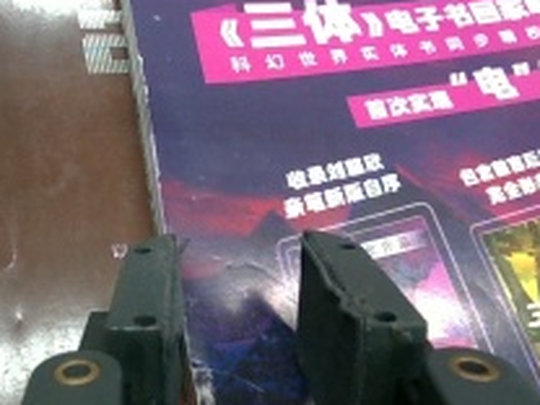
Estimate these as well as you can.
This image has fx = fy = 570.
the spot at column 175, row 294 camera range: 8.6 centimeters.
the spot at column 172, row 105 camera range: 12.2 centimeters.
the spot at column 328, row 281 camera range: 8.6 centimeters.
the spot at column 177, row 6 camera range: 14.7 centimeters.
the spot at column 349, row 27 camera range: 17.0 centimeters.
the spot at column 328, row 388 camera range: 8.2 centimeters.
